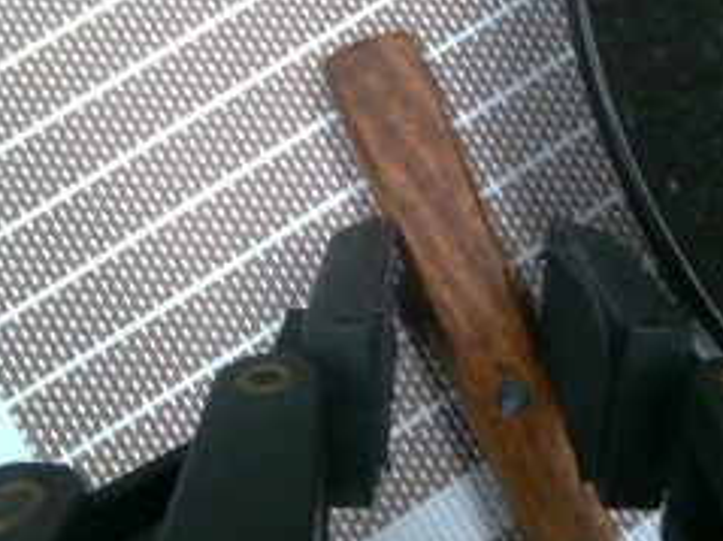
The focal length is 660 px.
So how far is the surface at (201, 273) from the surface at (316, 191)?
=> 2.4 cm
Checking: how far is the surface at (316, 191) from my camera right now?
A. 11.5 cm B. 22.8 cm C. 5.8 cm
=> A.
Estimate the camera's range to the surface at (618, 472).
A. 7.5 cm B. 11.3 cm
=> A.
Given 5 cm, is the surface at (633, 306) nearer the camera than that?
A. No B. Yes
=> A.
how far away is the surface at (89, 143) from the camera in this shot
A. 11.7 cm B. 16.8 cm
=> A.
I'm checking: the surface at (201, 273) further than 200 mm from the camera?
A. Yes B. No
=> B.
